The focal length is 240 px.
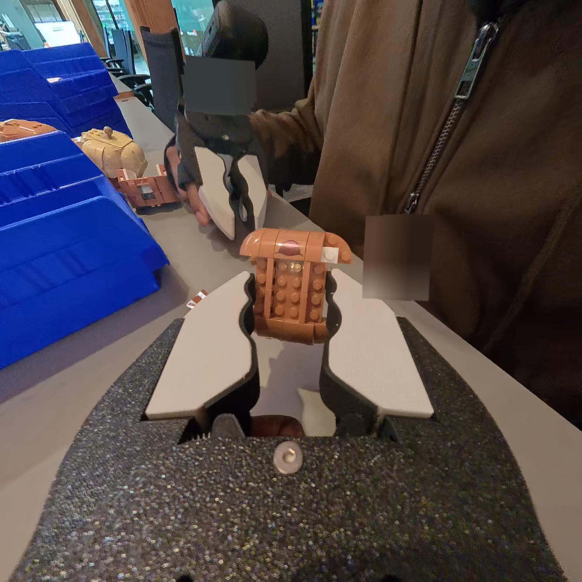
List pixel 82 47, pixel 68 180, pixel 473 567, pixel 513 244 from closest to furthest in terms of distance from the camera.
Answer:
1. pixel 473 567
2. pixel 513 244
3. pixel 68 180
4. pixel 82 47

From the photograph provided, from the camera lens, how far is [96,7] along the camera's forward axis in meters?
4.04

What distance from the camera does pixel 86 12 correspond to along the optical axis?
12.226 ft

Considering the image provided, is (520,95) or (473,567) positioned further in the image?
(520,95)

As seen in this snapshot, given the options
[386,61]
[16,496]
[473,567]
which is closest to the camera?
[473,567]

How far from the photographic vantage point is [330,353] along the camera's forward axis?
78 mm

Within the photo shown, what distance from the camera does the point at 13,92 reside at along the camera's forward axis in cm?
50.4

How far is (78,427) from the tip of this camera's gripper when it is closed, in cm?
17.5

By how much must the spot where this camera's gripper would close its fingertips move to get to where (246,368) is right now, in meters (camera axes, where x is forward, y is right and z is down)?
(-0.071, -0.012, 0.033)

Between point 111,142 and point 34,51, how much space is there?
0.60 m

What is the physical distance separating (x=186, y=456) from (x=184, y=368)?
28 mm

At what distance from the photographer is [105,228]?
0.577 feet

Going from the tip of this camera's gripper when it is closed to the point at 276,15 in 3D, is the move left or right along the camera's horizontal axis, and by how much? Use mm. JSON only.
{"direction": "left", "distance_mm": 36}

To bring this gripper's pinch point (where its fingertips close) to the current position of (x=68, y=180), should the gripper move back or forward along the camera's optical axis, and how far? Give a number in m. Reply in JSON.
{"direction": "forward", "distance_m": 0.153}

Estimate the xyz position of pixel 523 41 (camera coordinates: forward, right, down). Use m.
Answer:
(0.159, 0.151, -0.163)

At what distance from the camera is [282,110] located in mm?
778

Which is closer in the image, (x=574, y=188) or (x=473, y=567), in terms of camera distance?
(x=473, y=567)

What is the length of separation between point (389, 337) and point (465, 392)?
2.5 centimetres

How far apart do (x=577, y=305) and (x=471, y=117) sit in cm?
16.4

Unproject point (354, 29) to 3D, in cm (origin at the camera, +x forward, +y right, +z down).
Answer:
(22.7, 5.9, -24.3)

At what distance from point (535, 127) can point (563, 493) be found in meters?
0.23

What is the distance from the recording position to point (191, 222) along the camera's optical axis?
32.7 cm

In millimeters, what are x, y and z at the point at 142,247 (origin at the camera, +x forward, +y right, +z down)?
(204, -124, -36)

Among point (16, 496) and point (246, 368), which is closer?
point (246, 368)

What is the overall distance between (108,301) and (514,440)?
315 mm

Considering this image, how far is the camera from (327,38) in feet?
0.93

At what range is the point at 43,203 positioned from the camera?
29.3cm
